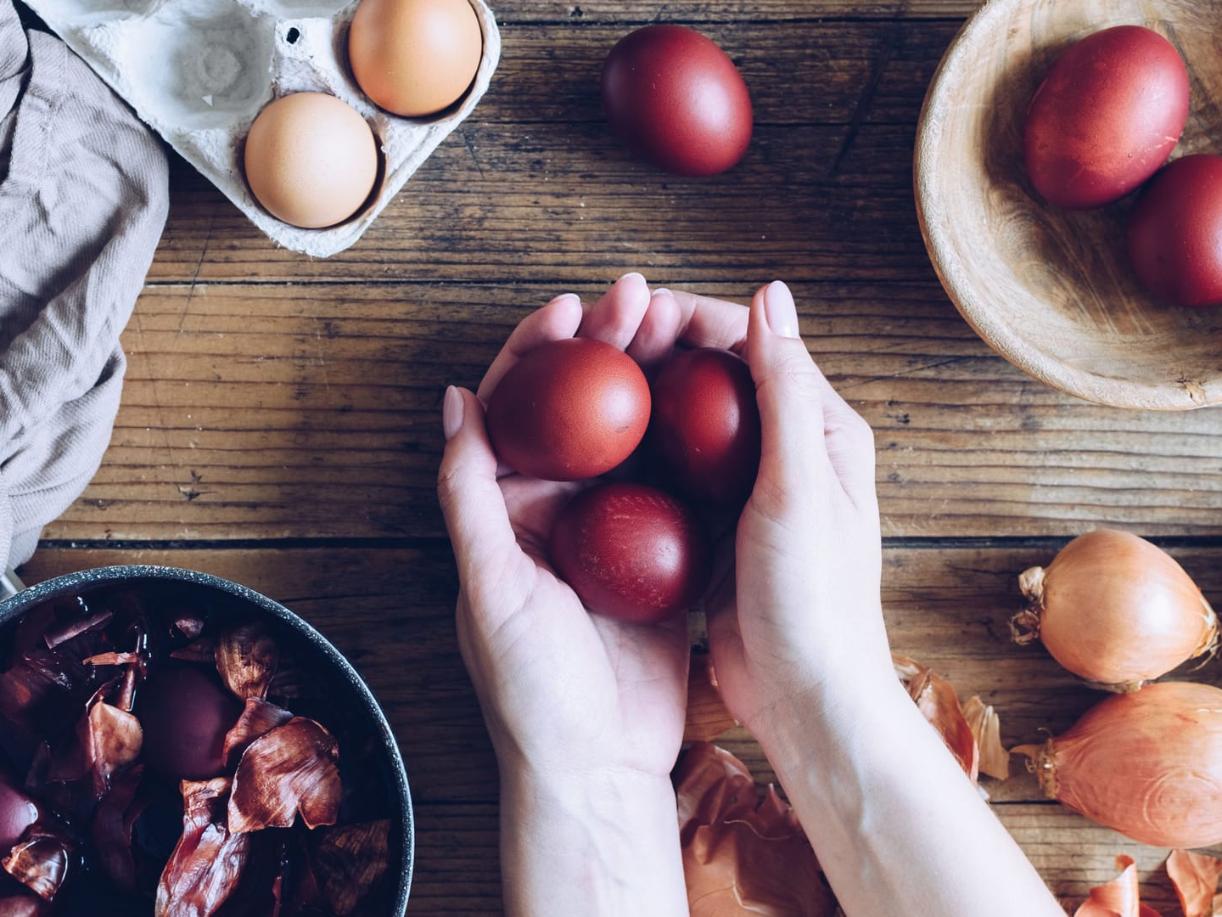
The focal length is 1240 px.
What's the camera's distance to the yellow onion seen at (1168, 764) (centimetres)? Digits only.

41.1

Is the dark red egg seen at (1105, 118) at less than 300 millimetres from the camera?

No.

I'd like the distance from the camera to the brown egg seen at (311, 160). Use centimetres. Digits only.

39.2

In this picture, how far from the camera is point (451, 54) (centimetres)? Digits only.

39.7

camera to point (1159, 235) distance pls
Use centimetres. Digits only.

40.2

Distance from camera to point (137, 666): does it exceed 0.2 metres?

Yes.

